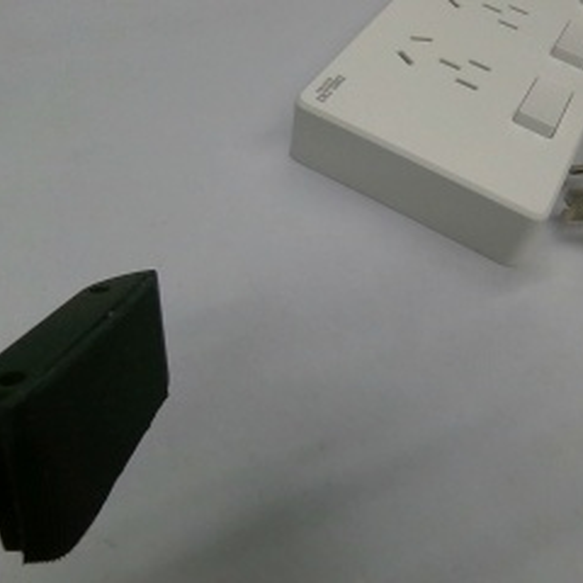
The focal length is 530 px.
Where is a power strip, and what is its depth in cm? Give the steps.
Position in the image: (443, 115)
Endpoints: (366, 29), (581, 137)
Apparent size = sqrt((581 - 366)^2 + (137 - 29)^2) = 241 px
Actual size: about 8.4 cm
Distance = focal length * actual size / apparent size = 530 * 8.4 / 241 = 18.5 cm
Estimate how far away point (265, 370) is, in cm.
14.4
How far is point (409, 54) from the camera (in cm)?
18.4
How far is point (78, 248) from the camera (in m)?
0.16
